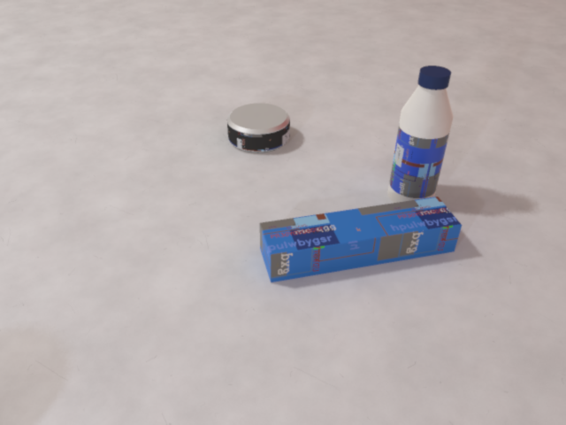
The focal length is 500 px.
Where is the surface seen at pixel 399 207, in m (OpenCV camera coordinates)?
(0.118, -0.005, 0.515)

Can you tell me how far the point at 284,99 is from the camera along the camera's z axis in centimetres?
79.7

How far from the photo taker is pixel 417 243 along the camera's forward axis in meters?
0.496

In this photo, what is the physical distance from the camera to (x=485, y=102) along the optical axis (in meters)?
0.790

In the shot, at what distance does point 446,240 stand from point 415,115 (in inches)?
5.07

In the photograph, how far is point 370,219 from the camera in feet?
1.640

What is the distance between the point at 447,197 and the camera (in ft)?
1.938

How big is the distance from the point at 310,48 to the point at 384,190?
18.91 inches

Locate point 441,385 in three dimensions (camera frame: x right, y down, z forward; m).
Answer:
(0.123, 0.134, 0.395)

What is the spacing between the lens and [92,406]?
1.234 ft

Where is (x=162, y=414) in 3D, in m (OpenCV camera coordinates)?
(-0.090, 0.150, 0.372)

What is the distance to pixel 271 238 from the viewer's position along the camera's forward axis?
18.71 inches

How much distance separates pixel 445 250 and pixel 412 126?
13.0 cm

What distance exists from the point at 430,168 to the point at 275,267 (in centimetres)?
20.4

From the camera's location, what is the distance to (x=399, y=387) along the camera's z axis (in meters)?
0.393

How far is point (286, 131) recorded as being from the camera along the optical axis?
0.672 metres

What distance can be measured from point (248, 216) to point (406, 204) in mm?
170

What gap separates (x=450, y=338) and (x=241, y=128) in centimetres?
36.4
